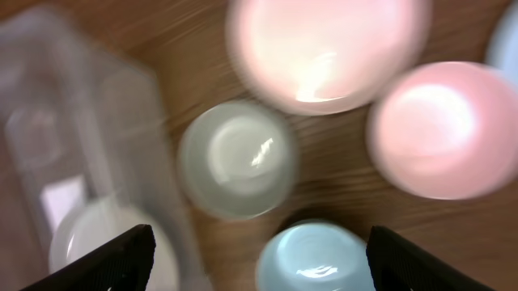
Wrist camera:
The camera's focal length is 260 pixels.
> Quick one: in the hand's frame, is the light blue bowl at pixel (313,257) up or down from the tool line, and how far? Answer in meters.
0.173 m down
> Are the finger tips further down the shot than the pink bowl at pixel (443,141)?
yes
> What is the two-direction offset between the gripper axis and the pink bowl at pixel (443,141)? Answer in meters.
0.187 m right, 0.035 m down
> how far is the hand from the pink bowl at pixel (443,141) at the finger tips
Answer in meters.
0.255 m
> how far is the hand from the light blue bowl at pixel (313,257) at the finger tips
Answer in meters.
0.237 m
